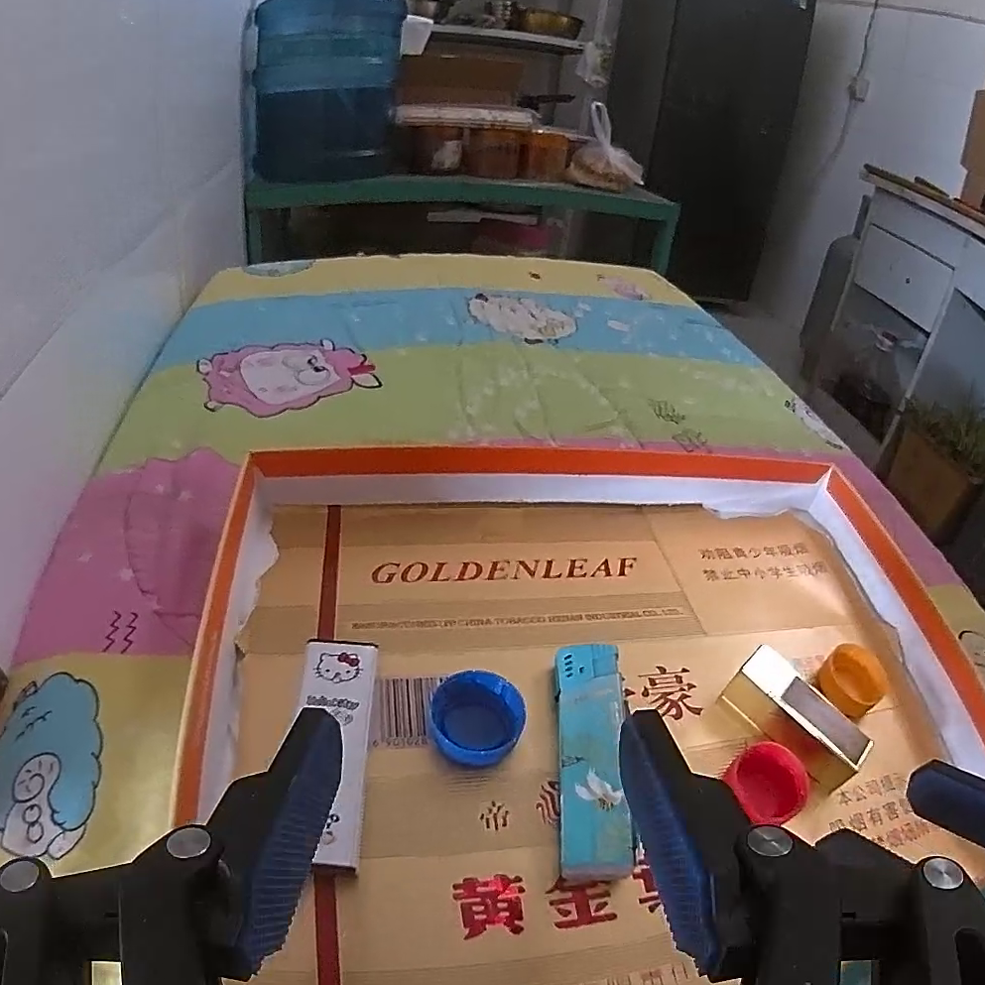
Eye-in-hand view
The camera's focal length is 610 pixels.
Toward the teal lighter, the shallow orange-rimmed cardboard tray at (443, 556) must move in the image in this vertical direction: down.
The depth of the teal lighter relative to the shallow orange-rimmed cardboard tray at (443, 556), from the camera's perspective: closer.
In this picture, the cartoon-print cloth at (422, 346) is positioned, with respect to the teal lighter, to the left.
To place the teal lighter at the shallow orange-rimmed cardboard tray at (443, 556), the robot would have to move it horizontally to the left in the image.
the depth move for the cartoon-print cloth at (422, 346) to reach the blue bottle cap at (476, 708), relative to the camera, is closer
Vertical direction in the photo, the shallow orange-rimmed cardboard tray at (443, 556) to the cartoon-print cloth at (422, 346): up.
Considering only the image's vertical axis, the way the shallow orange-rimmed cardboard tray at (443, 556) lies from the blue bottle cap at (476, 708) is up.
